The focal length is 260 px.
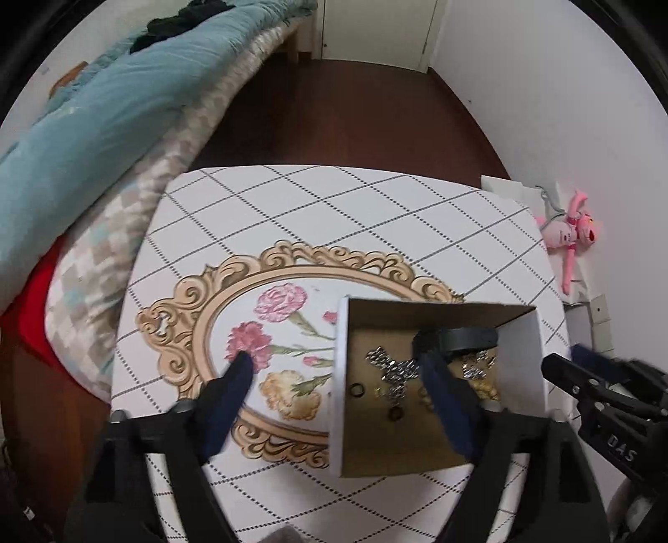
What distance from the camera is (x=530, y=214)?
1.046ft

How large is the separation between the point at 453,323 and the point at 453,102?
5.712 feet

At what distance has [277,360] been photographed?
8.47 inches

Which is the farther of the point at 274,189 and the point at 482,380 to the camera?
the point at 274,189

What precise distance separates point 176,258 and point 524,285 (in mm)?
420

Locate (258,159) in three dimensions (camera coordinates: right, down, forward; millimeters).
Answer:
(-312, -497, 910)

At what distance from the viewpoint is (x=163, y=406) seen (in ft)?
0.607

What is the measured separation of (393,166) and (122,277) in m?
0.985

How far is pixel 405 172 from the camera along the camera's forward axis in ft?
3.094

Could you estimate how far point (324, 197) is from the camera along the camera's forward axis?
0.942ft

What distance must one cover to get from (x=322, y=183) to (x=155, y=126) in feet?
0.972

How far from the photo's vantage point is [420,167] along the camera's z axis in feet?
3.164

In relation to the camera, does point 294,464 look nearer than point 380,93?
Yes

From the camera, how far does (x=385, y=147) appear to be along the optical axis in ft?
3.258

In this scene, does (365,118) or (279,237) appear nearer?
(279,237)

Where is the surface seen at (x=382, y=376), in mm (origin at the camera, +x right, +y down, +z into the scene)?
(41, 82, 214)

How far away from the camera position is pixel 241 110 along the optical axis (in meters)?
1.056

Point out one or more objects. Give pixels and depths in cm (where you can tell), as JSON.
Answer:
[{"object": "teal duvet", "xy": [105, 104]}, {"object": "open white cardboard box", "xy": [340, 376], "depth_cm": 14.8}, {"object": "black band", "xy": [459, 339]}, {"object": "table", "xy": [334, 209], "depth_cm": 28.1}]
